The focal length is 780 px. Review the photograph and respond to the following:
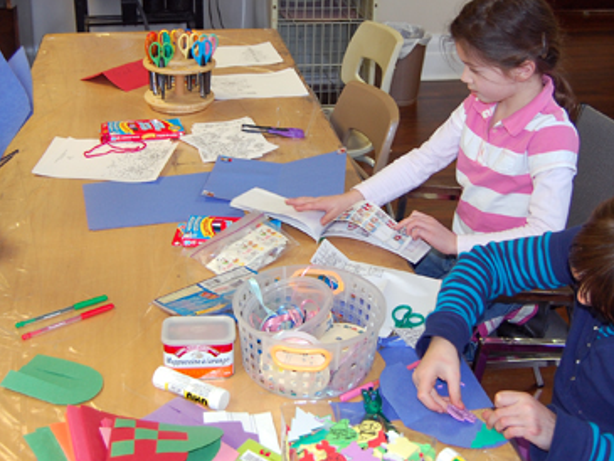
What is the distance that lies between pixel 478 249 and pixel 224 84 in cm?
108

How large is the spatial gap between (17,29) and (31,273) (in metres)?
2.35

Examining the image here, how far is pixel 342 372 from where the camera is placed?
1033 millimetres

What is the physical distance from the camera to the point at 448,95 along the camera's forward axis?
4.23 m

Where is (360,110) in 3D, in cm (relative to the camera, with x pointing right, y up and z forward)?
(14, 32, 204)

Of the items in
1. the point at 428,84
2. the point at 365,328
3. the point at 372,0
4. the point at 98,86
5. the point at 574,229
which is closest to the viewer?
the point at 365,328

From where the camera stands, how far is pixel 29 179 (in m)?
1.60

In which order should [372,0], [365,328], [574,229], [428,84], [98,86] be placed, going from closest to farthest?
[365,328] → [574,229] → [98,86] → [372,0] → [428,84]

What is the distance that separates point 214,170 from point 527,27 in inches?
26.6

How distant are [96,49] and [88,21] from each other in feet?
4.09

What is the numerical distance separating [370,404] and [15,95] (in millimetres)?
862

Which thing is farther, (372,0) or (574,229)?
(372,0)

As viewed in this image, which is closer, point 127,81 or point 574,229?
point 574,229

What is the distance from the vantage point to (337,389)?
1.05m

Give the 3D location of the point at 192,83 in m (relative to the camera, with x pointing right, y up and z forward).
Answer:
(-0.30, 0.38, 1.99)

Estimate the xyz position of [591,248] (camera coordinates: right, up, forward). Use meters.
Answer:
(0.35, -0.02, 0.98)

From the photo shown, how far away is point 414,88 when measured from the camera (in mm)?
4050

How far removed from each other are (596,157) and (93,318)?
43.4 inches

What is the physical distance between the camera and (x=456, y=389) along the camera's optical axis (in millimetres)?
1021

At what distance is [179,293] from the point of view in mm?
1227

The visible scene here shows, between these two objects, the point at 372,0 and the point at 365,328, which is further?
the point at 372,0

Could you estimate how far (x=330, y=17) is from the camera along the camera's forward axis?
366cm

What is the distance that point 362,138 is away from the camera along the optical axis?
90.0 inches
